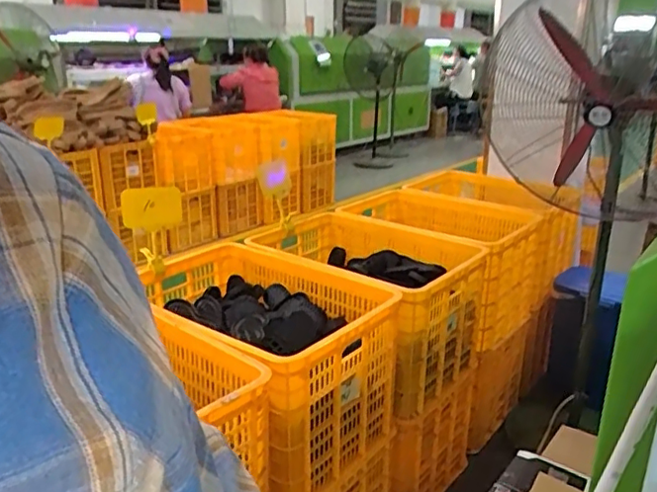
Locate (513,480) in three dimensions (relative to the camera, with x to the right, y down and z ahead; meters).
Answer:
(0.421, 0.536, 1.327)

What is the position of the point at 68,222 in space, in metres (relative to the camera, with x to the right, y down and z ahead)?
(-0.077, -0.007, 0.173)

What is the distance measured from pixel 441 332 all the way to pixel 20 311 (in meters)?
1.524

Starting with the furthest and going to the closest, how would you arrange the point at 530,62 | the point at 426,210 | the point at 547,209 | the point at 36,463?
the point at 426,210 → the point at 547,209 → the point at 530,62 → the point at 36,463

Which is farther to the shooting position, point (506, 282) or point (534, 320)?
point (534, 320)

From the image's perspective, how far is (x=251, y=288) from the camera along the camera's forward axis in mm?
1703

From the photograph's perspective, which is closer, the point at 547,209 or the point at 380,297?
the point at 380,297

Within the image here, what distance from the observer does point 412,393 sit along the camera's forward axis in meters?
1.562

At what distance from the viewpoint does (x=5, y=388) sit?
0.137 metres

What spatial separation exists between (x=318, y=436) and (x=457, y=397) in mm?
698

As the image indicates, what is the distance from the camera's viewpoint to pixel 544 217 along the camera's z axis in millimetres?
2228

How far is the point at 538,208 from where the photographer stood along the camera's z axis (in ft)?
7.064

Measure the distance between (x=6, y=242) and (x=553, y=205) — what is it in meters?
2.167

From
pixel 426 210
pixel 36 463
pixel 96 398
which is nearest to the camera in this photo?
pixel 36 463

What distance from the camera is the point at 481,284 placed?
5.907ft

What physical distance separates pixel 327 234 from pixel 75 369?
6.889 ft

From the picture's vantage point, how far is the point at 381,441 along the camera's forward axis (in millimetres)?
1490

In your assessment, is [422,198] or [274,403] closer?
[274,403]

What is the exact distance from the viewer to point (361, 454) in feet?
4.642

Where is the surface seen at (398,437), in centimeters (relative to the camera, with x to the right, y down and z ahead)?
(18.6, 51.2, 155.4)

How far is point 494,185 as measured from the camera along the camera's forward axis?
2.729 metres

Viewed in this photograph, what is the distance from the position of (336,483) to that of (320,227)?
1134 mm

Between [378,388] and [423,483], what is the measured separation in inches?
22.77
